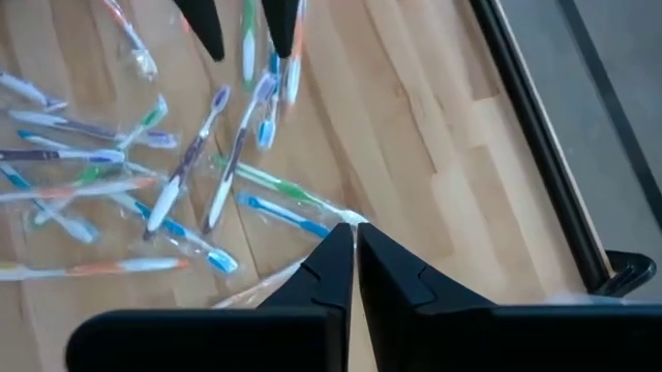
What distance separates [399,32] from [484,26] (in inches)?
4.42

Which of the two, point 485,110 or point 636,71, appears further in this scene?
point 636,71

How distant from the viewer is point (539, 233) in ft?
1.315

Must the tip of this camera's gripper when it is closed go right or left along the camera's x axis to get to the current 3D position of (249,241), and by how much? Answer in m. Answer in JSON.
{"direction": "left", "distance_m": 0.096}

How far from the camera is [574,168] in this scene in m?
1.378

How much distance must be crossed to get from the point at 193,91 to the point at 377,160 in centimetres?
22.3

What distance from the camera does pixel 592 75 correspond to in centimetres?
145.6

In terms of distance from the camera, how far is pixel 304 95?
1.290ft

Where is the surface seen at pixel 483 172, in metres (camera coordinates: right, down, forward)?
(0.187, -0.014, 0.405)

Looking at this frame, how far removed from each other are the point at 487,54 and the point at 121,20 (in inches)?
17.38

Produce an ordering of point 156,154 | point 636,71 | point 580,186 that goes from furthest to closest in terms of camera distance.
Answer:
point 636,71
point 580,186
point 156,154

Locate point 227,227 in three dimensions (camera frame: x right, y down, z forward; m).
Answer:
(-0.110, 0.048, 0.362)

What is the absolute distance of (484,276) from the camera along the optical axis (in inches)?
15.19

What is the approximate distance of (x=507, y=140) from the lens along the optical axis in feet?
1.358

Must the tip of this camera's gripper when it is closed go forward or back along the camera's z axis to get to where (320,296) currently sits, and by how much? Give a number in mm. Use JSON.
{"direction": "back", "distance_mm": 47}

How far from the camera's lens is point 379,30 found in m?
0.415

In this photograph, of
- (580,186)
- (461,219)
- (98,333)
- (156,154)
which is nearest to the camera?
(98,333)

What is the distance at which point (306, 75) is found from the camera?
1.302ft

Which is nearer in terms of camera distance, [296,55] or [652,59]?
[296,55]

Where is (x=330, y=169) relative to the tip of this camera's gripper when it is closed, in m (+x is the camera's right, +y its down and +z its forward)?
(-0.009, -0.034, 0.275)

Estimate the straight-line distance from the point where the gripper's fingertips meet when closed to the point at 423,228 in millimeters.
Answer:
296

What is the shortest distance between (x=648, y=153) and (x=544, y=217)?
1524mm

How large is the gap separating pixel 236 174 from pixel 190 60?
0.469ft

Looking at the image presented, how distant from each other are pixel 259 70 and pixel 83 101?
0.193 meters

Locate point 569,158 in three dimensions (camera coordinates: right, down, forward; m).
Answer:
(0.998, -0.103, 1.381)

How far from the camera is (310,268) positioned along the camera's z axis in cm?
7.4
